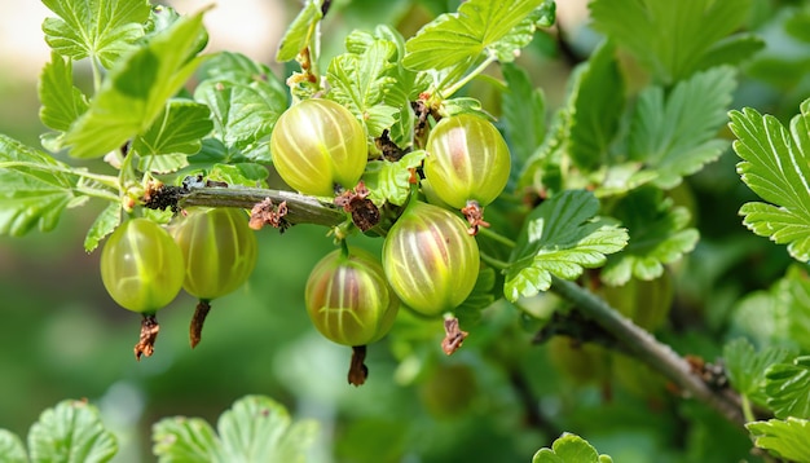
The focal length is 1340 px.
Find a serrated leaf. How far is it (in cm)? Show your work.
Pixel: (137, 89)
Edges: (75, 157), (202, 13)
Size in pixels = sqrt((202 - 75)^2 + (157 - 13)^2) = 192 px
Physical size: about 3.4 cm
Depth = focal length * physical size / size in pixels = 1340 * 3.4 / 192 = 23.7 cm
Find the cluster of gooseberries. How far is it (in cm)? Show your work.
Pixel: (343, 273)
Edges: (102, 273), (502, 188)
Size in pixels = sqrt((502 - 102)^2 + (273 - 188)^2) = 409 px
Physical size: about 8.2 cm
Depth = focal length * physical size / size in pixels = 1340 * 8.2 / 409 = 26.9 cm
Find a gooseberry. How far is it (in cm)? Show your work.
Pixel: (430, 259)
Edges: (418, 202), (443, 312)
Size in pixels = sqrt((443 - 418)^2 + (312 - 202)^2) = 113 px
Physical size: about 2.2 cm
Depth = focal length * physical size / size in pixels = 1340 * 2.2 / 113 = 26.1 cm
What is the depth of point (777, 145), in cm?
27.3
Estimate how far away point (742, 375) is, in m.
0.32
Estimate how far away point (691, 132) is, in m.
0.35
